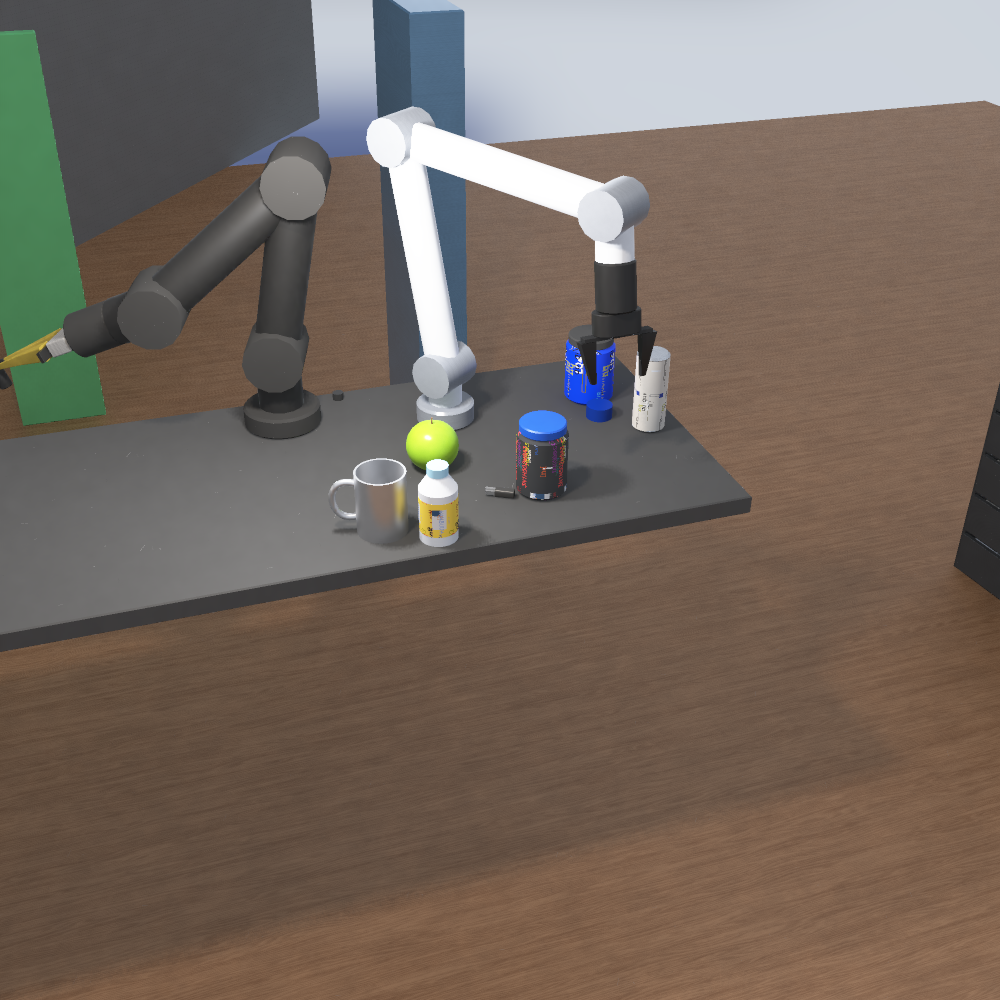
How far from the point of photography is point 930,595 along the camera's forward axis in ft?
9.854

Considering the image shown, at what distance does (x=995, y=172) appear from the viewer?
19.668ft

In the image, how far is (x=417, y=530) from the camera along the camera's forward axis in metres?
1.711

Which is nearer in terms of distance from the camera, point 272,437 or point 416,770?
point 272,437

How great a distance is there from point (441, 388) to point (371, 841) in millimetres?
936

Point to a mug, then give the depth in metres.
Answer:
(377, 500), 1.645 metres

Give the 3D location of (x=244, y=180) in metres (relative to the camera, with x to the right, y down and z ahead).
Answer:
(-1.225, -1.532, 5.801)

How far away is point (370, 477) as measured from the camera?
1.701 meters

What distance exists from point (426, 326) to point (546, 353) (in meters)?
2.318

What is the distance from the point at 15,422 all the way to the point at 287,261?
226.6 centimetres

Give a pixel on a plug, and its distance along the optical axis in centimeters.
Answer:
(500, 492), 178.0 centimeters

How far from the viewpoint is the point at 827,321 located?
442.9 cm

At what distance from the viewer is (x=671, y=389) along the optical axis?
155.62 inches

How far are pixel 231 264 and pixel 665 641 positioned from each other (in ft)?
4.863

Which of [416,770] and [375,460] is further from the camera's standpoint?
[416,770]

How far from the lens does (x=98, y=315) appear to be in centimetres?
181.1

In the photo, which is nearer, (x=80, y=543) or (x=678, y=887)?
(x=80, y=543)

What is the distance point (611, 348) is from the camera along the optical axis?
199.8cm

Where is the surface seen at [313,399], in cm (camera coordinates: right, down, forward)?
(-30.4, -16.4, 197.4)
